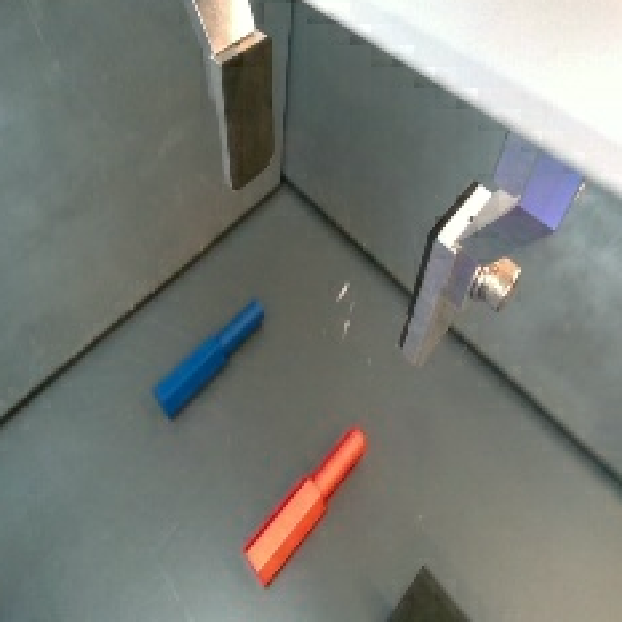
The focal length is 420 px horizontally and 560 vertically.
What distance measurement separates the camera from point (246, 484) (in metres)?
0.297

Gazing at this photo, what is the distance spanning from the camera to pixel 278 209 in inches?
16.97

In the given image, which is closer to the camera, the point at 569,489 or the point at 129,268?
the point at 569,489

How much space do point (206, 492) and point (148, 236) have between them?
0.581 ft

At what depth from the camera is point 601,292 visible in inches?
12.05

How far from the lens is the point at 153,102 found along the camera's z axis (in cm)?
36.4

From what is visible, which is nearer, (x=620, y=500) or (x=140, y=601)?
(x=140, y=601)

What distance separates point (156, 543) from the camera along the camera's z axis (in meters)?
0.276

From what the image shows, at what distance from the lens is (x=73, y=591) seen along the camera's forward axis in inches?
10.25

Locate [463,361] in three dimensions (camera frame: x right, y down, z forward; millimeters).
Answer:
(126, 32, 349)

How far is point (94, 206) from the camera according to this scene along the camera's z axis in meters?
0.341

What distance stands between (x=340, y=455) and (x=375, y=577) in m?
0.063

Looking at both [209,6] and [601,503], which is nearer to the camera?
[209,6]

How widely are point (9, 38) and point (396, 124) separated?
1.027 feet

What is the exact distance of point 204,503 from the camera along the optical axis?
28.9 cm

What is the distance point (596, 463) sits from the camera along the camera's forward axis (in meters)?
0.310

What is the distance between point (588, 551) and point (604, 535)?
0.052 feet

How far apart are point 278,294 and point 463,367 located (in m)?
0.164

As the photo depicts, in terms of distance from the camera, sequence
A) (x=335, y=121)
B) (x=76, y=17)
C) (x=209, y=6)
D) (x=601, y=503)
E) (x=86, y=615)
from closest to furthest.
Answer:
(x=209, y=6), (x=86, y=615), (x=601, y=503), (x=76, y=17), (x=335, y=121)

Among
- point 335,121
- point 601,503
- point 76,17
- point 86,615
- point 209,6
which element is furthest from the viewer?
point 335,121

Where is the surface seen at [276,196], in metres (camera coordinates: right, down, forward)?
(-0.037, -0.090, 0.440)

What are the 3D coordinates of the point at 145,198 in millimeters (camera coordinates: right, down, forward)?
(-145, -74, 363)

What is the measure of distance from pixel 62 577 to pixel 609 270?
1.342 feet
